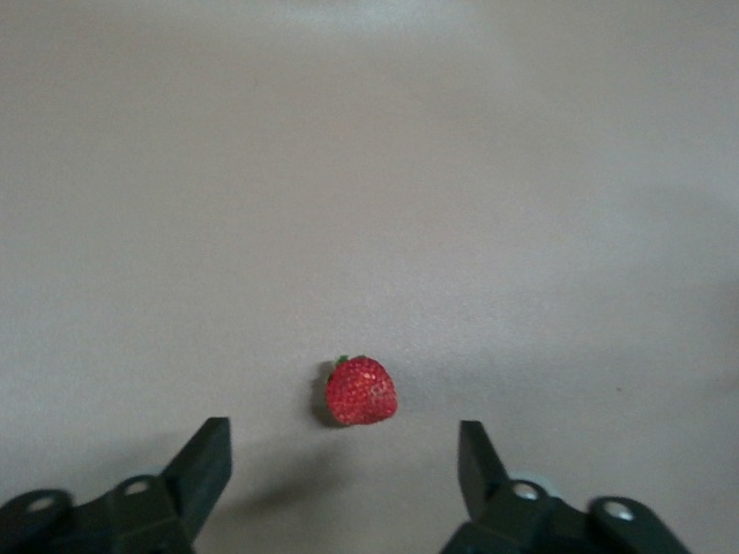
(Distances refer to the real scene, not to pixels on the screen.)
Euclidean distance pixel column 517, row 311 to pixel column 508, row 119 - 128mm
distance from camera to pixel column 211, row 375 - 199mm
lens-to-pixel column 366, row 120 distance - 257mm
